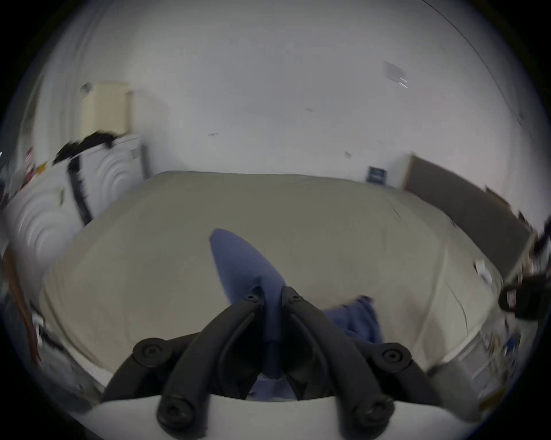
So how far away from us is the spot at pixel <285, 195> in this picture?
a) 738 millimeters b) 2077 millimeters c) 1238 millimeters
a
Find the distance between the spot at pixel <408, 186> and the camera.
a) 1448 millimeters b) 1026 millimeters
b
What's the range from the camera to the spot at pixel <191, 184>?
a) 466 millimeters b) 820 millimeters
b
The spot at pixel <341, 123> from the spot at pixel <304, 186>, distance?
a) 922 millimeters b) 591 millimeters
b
